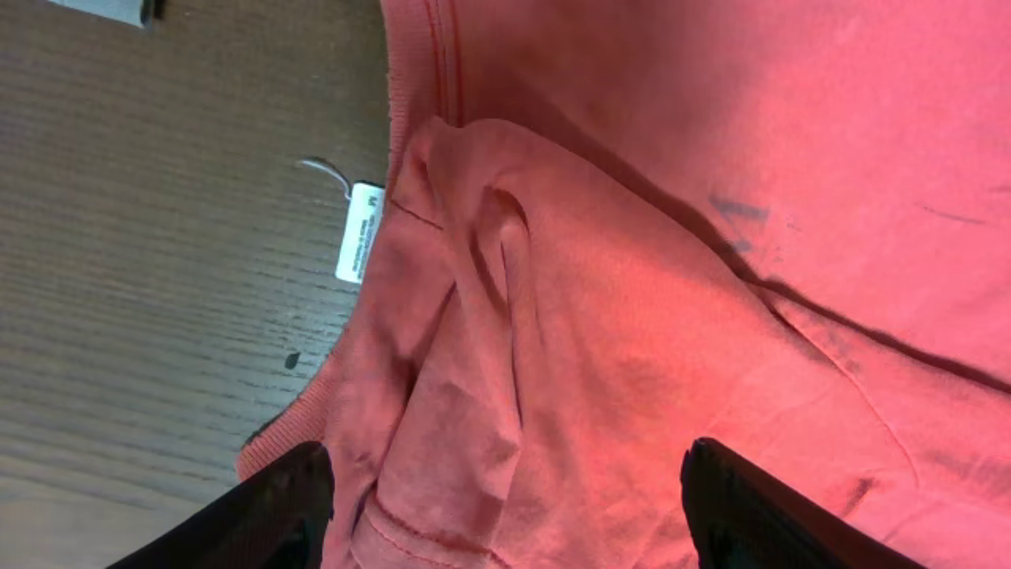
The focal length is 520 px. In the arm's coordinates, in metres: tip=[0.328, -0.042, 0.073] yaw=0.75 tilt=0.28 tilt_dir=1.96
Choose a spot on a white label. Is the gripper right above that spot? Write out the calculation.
White label: at (367, 195)
Where the gripper would land: (484, 349)
Error right in the image ≈ -0.037 m
Error up in the image ≈ 0.048 m
Image right, in the arm's axes = (cos(yaw), sin(yaw)) = (cos(0.75), sin(0.75)) = (0.732, 0.682)
Image up, in the arm's axes = (-sin(yaw), cos(yaw)) = (-0.682, 0.732)
Move = error right * image right + error up * image up = -0.037 * (0.732, 0.682) + 0.048 * (-0.682, 0.732) = (-0.060, 0.010) m
Target = tip + move = (0.328, -0.042) + (-0.060, 0.010) = (0.268, -0.032) m
Distance to move = sqrt((-0.060)^2 + 0.010^2) = 0.061 m
Lined up (within 0.02 m)? 0.061 >= 0.02, so no
